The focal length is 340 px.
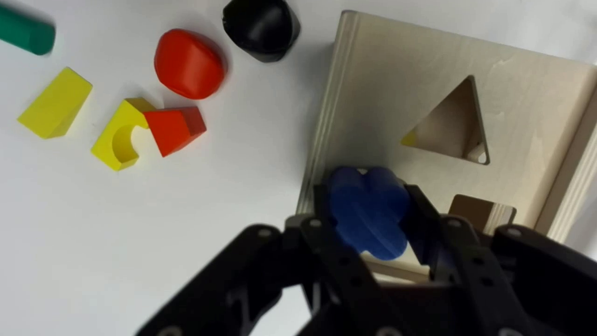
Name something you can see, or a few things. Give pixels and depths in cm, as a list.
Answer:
- yellow arch [111,144]: 30.4 cm
- black block [260,28]: 25.5 cm
- yellow wedge [55,103]: 31.5 cm
- dark blue clover-shaped block [369,210]: 15.3 cm

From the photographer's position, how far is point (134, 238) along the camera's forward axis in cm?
36.4

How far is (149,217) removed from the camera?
1.167ft

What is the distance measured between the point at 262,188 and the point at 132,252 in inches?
6.42

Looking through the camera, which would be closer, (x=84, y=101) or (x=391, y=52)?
(x=391, y=52)

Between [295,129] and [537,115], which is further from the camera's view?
[295,129]

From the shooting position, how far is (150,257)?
0.369 m

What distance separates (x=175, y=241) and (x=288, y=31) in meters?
0.241

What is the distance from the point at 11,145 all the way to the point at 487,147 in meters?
0.424

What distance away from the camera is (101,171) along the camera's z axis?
34.6cm

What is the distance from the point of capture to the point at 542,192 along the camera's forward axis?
0.184m

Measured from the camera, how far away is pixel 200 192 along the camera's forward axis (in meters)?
0.344

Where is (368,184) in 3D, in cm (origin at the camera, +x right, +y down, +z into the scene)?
(3.2, 0.8, 16.4)

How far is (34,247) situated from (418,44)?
433 millimetres

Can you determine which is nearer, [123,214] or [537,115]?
[537,115]

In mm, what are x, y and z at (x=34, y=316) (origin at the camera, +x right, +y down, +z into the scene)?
(-313, 173, 402)

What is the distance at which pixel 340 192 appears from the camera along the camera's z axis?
15.8 cm

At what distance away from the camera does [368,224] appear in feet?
0.503
